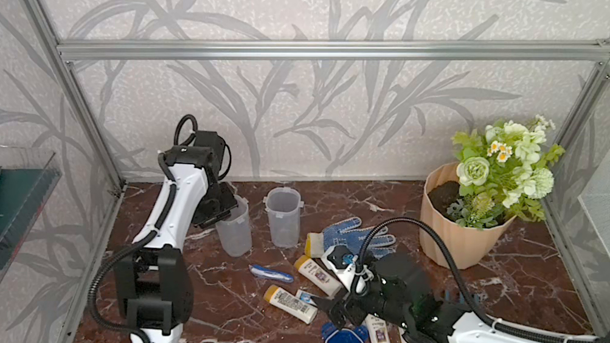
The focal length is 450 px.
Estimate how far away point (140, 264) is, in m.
0.653
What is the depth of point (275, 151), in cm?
120.3
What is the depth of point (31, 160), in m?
0.894
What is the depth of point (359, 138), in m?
1.181
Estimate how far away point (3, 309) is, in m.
0.836
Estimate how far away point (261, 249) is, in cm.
109.0
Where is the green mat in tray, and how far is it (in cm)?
(10, 199), 77.7 cm
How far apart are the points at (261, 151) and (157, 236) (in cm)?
60.6
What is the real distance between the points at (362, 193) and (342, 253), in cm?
51.2
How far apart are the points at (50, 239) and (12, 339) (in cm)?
21.8
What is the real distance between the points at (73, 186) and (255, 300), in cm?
51.9
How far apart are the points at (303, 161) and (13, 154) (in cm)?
66.2
